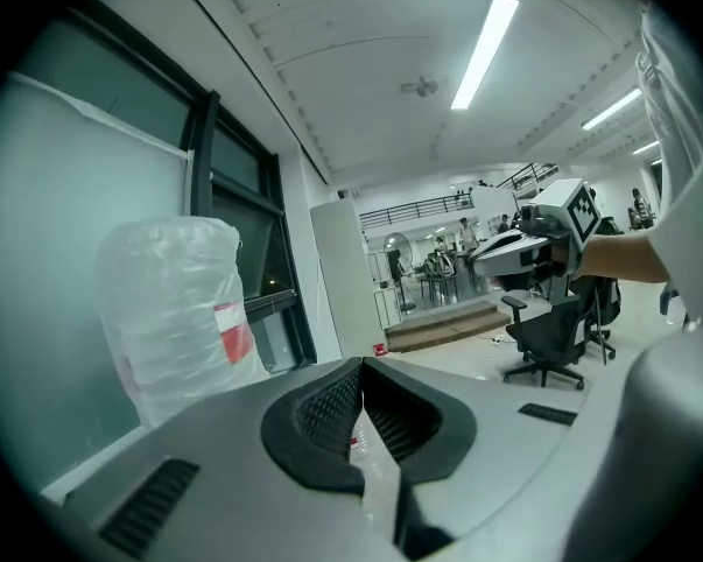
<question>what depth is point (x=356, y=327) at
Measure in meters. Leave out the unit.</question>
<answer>1.566</answer>
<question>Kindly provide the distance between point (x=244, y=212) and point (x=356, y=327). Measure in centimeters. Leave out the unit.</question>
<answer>132.9</answer>
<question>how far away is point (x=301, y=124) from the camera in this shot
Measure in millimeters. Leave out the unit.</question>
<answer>1423</answer>
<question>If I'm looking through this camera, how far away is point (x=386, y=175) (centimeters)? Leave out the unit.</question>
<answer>251.5</answer>
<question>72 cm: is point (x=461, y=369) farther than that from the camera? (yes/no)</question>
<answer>yes</answer>
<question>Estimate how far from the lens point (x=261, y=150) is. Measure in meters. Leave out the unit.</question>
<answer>1.394</answer>
